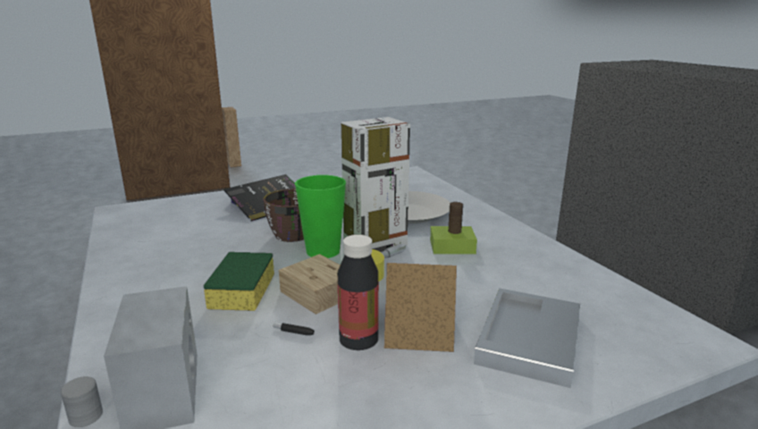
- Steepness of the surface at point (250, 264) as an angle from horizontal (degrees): 0
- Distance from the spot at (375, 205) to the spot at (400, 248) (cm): 7.9
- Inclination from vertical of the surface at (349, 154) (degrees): 0
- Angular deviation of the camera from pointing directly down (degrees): 69
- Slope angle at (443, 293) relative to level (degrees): 69
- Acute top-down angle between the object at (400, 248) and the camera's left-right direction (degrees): 43
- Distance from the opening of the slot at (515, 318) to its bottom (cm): 0.8
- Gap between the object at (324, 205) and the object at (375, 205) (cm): 0.4
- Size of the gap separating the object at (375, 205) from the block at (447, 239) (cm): 3.8
